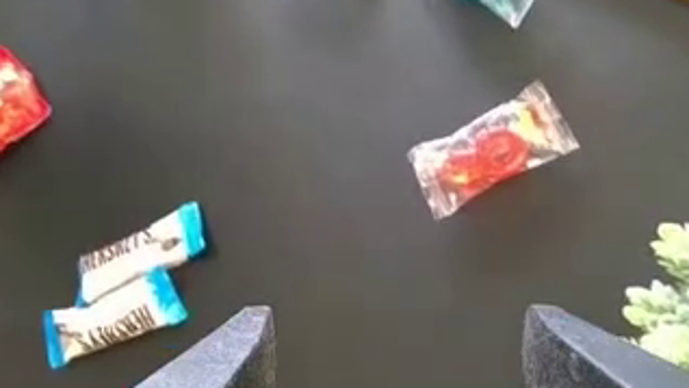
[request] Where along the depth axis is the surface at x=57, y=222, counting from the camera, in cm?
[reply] 45.7 cm
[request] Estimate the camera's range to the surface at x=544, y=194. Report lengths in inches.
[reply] 13.8 in
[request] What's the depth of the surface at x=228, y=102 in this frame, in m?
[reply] 0.440 m
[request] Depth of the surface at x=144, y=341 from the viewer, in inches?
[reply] 15.9 in
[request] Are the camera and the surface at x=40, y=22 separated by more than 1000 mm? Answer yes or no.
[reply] no
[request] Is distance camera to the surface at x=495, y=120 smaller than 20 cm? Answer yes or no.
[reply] no
